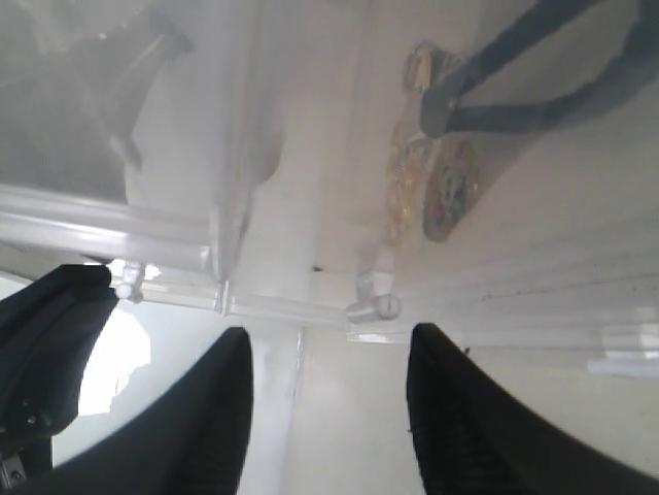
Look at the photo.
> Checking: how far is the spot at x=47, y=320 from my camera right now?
Roughly 18.2 cm from the viewpoint.
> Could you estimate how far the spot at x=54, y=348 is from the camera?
It's about 19.3 cm away.
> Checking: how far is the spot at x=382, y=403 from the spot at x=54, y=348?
They're about 32.0 cm apart.
